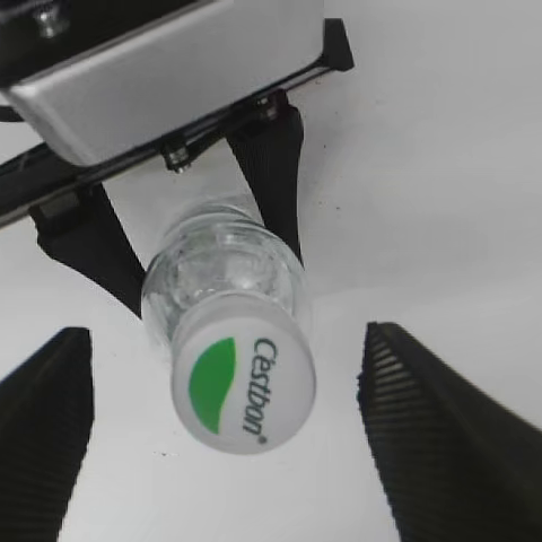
(1) Say how far the tool tip is from the cap at (244, 395). [mm] Roughly is fine. Return JSON.
Solution: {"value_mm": 8}
